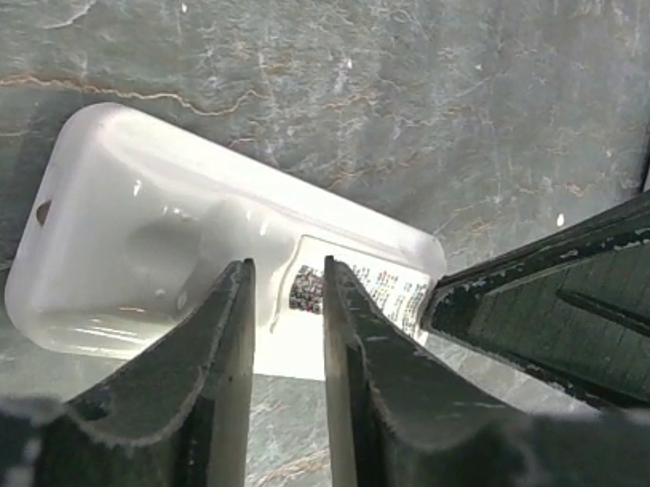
1. Pixel [67, 187] or pixel [369, 55]: which one is farther away from the camera?
Pixel [369, 55].
2. What's the distance from my viewpoint to pixel [396, 3] (millimeters)?
200 mm.
3. Who's closer to the camera, pixel [3, 364] or pixel [317, 131]?
Pixel [3, 364].
4. Estimate, in the real 3D scene, the distance from pixel [67, 187] to pixel [439, 419]. In millimeters, please.
81 mm.
5. Say the depth of pixel [439, 419]. In millimeters, please.
74 mm.
6. What depth would a depth sensor at the camera report for pixel [516, 5] (millimeters)?
252 mm.
